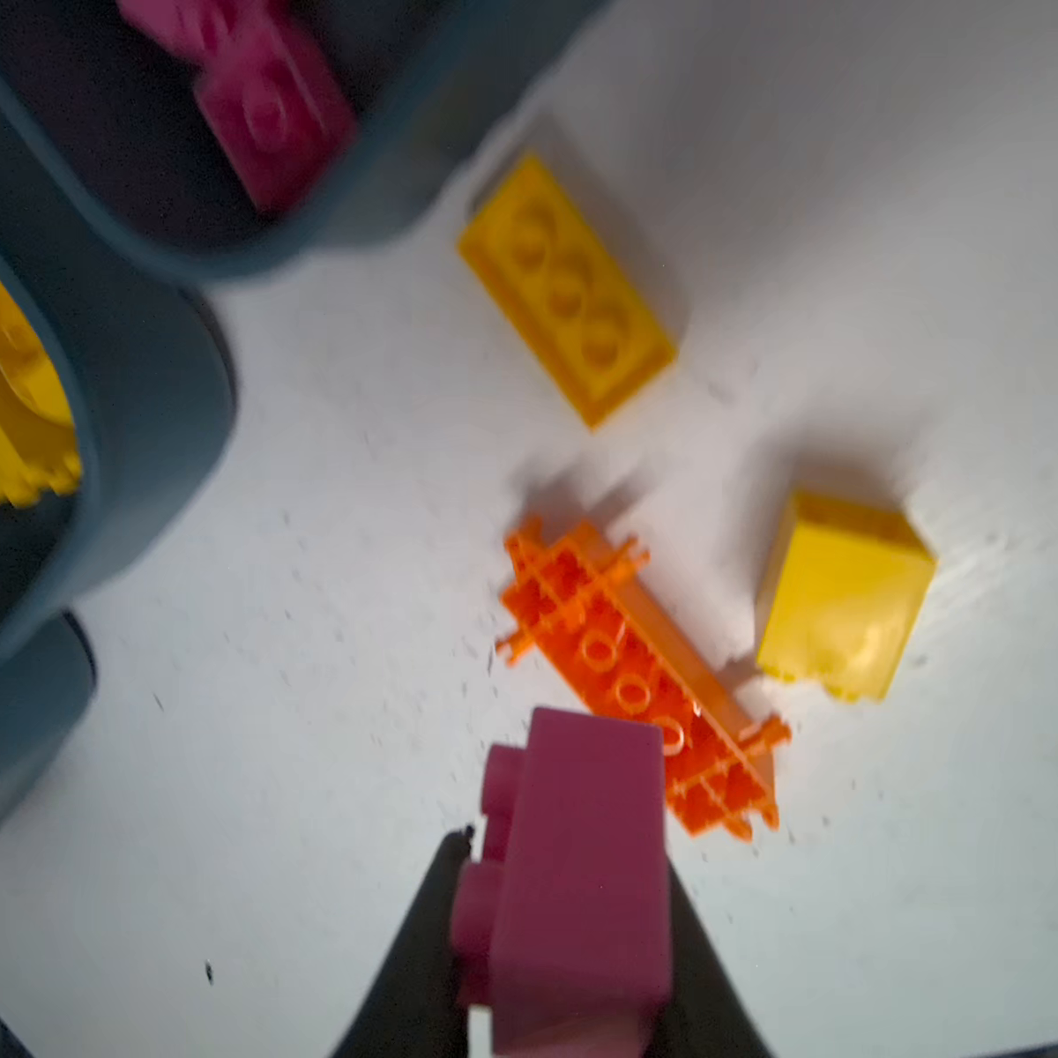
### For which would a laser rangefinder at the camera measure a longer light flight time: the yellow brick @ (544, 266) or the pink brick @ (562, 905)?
the yellow brick

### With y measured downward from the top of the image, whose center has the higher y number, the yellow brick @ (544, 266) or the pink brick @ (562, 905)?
the pink brick

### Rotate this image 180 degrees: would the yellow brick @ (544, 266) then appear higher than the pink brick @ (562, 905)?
no

